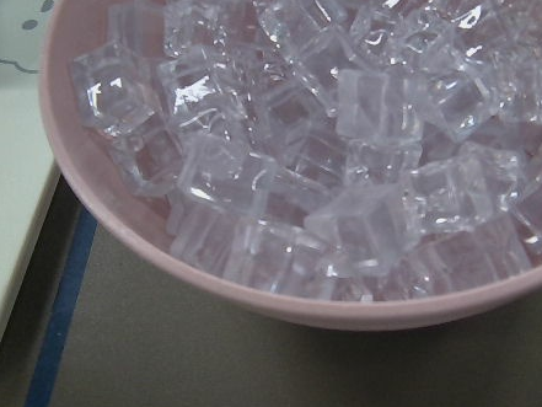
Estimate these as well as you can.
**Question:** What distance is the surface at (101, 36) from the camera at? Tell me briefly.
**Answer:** Maybe 206 mm.

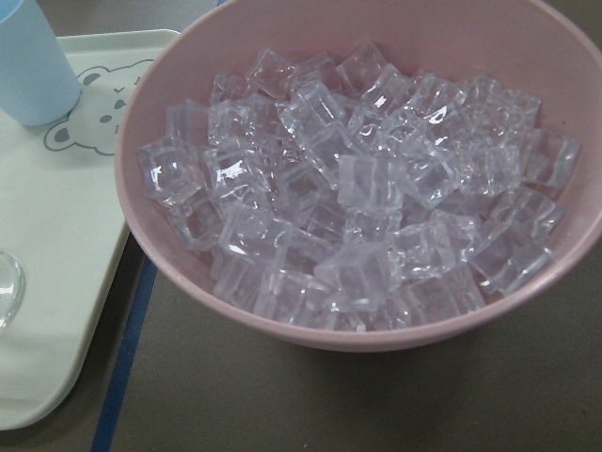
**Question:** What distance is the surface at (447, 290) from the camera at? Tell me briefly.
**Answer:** Maybe 153 mm.

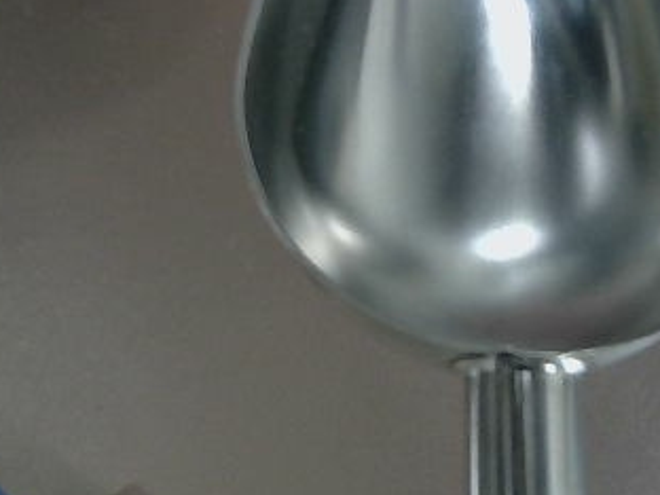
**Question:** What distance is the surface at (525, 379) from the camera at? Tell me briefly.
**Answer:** Maybe 121 mm.

